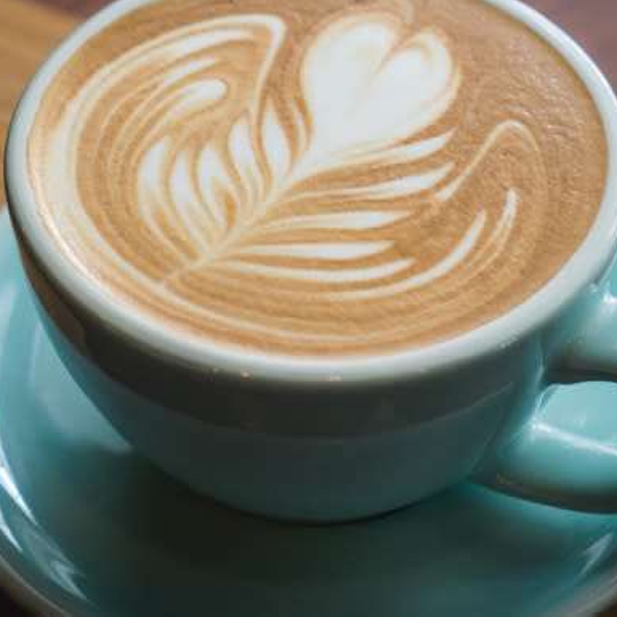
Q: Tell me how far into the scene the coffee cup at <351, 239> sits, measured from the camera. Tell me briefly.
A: Close to 30.7 centimeters.
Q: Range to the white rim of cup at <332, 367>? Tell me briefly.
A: Around 28.5 centimeters.
